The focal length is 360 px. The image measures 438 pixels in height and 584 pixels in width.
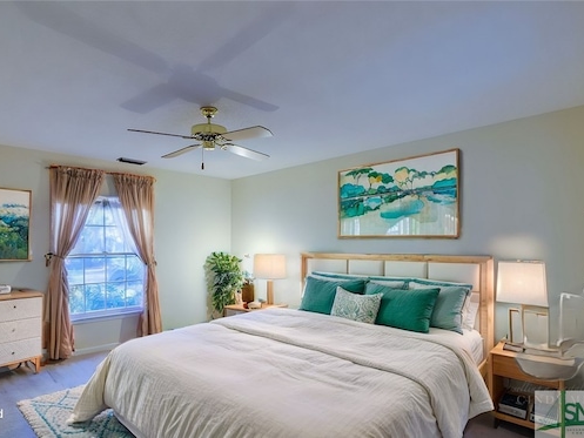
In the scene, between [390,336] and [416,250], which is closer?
[390,336]

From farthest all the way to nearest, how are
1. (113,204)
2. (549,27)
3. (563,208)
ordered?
(113,204) > (563,208) > (549,27)

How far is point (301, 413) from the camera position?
162 cm

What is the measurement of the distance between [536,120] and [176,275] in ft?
15.1

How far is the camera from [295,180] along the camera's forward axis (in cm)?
499

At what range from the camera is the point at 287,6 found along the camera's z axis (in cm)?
161

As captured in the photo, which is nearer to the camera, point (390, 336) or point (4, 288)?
point (390, 336)

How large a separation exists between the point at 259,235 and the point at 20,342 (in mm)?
3170

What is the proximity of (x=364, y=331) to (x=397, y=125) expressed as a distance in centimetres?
186

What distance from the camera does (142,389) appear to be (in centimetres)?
219

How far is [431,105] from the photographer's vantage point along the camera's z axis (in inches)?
112

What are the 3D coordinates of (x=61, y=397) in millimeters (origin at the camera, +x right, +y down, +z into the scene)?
(-2053, 1590, 3057)

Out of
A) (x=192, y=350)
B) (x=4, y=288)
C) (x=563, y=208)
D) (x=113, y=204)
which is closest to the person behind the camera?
(x=192, y=350)

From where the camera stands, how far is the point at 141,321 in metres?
4.74

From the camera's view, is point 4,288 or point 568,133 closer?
point 568,133

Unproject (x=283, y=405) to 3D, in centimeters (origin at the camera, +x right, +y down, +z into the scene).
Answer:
(-4, 88, 169)

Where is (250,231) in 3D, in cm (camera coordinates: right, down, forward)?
(-66, 21, 561)

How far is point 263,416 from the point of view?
5.30 feet

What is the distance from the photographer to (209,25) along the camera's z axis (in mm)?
1719

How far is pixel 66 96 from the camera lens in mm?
2493

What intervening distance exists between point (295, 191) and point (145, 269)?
234cm

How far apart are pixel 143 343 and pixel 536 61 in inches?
125

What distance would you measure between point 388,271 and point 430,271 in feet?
1.46
